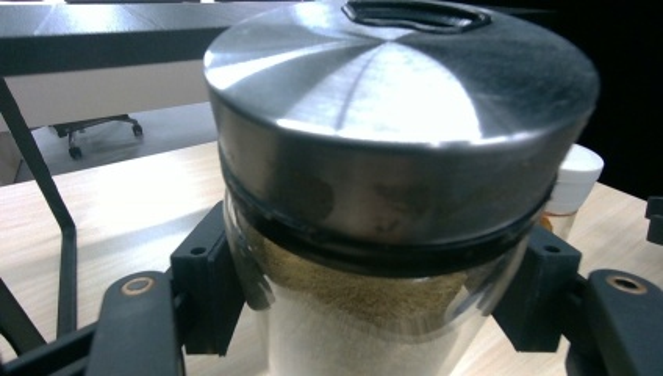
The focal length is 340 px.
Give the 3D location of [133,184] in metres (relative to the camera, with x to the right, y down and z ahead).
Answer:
(-0.255, -0.006, 0.437)

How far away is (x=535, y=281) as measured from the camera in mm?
75

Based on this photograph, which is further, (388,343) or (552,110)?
(388,343)

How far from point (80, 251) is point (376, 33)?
0.377 metres

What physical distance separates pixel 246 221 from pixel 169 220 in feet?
1.144

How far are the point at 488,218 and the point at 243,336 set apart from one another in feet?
0.795

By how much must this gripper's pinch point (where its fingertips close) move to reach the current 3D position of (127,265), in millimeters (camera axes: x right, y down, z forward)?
(-198, 64, 199)

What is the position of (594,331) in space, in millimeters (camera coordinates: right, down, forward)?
(49, 27, 63)

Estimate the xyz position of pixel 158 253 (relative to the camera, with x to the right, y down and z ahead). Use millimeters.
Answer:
(-166, 62, 326)

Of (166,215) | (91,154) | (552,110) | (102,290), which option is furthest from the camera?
(91,154)

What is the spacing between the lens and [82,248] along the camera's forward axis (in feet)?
1.098

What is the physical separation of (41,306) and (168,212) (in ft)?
0.457

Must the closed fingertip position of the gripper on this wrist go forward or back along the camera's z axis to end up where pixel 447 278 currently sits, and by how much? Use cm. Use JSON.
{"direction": "back", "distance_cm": 5.4}

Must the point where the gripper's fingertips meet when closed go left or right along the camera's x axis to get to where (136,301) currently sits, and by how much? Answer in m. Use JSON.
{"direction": "left", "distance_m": 0.047}

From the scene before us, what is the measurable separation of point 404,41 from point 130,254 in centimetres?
34.5

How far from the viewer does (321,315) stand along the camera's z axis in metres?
0.067

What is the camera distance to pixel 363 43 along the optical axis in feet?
0.212

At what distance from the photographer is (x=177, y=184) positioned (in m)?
0.437

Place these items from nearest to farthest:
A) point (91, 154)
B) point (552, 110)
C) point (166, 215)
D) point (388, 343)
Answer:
1. point (552, 110)
2. point (388, 343)
3. point (166, 215)
4. point (91, 154)

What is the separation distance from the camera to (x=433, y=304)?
0.063 metres

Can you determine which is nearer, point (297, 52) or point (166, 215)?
point (297, 52)

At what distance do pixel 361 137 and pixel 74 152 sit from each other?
2.140 meters

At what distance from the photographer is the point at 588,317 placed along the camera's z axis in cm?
6.6

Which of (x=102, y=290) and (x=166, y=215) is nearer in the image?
(x=102, y=290)

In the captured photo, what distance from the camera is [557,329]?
3.07 inches

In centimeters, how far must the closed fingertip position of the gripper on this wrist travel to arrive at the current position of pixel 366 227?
6.1

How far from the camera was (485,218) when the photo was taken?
54mm
